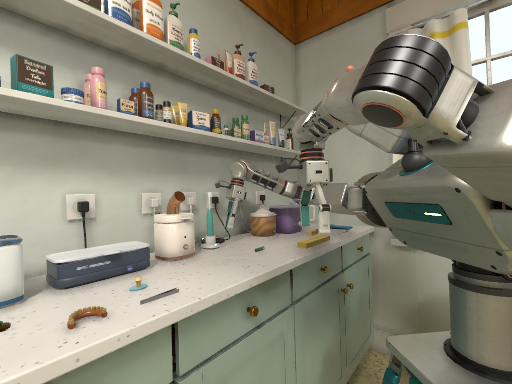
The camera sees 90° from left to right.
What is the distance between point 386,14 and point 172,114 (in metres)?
1.461

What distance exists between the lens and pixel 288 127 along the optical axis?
1903 millimetres

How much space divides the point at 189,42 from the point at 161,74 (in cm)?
18.1

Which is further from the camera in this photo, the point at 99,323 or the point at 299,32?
the point at 299,32

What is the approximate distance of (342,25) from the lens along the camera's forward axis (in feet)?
5.789

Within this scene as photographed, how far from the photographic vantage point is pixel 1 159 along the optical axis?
726 mm

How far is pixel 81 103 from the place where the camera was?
76.3cm

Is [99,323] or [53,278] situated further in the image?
[53,278]

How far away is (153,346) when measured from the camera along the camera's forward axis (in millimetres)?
501

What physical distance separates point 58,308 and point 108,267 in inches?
7.34

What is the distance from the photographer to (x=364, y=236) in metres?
1.521

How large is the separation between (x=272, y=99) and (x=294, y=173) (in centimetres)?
62.3

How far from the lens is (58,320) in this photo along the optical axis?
48.1cm

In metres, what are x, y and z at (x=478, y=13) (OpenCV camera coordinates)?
(1.172, -0.940, 1.355)

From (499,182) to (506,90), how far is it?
0.121m

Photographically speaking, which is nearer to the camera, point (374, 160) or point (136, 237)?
point (136, 237)

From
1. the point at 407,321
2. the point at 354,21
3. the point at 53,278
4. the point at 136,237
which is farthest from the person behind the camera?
the point at 354,21

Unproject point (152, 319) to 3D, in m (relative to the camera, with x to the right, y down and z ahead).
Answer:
(-0.192, 0.236, 0.477)

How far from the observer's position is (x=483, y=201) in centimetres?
48.2

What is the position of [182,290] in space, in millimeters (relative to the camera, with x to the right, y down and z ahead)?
(-176, 235, 615)

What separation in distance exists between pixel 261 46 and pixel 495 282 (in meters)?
1.663

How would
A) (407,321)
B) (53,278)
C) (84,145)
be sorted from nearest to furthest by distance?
(53,278)
(84,145)
(407,321)

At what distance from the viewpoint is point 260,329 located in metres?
0.745
